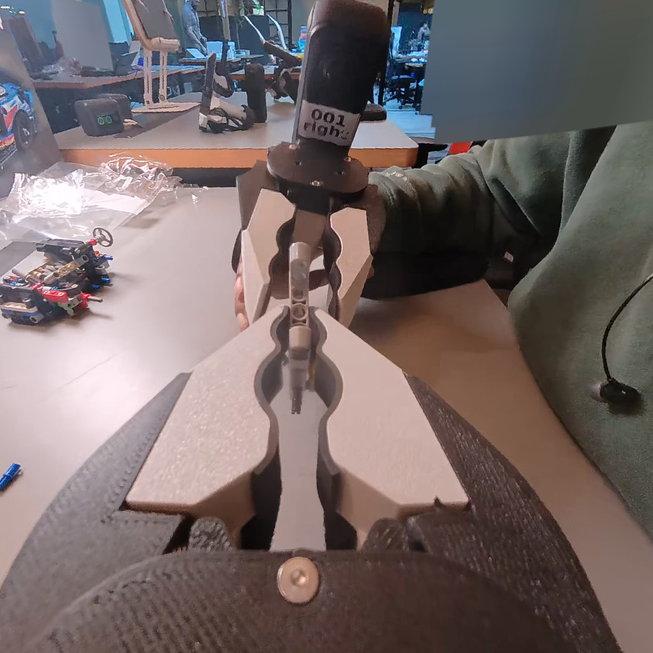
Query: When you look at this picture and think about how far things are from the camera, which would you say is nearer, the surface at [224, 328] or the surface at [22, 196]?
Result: The surface at [224, 328]
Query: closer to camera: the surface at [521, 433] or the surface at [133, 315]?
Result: The surface at [521, 433]
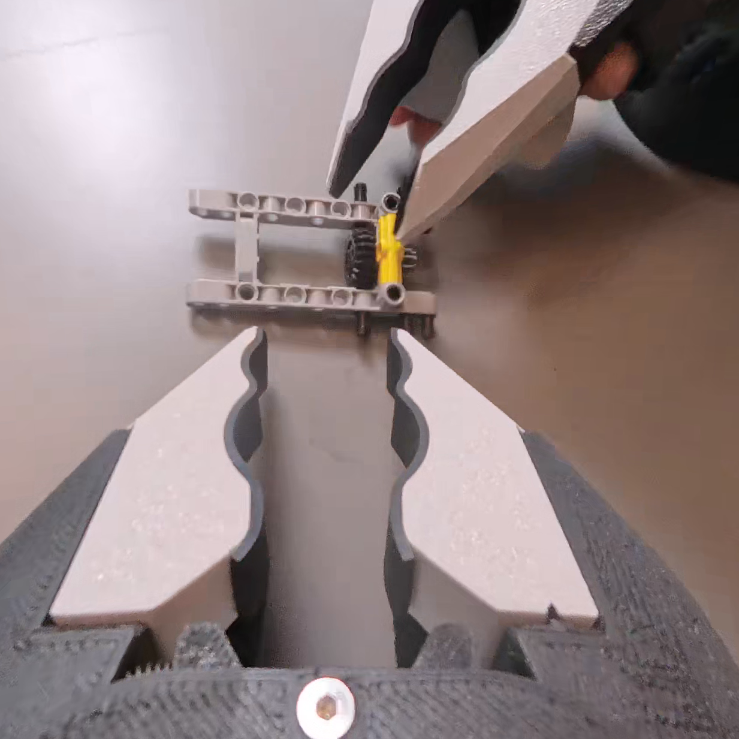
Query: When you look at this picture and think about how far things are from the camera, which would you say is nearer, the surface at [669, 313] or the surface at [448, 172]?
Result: The surface at [448, 172]
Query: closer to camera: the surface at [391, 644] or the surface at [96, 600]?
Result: The surface at [96, 600]
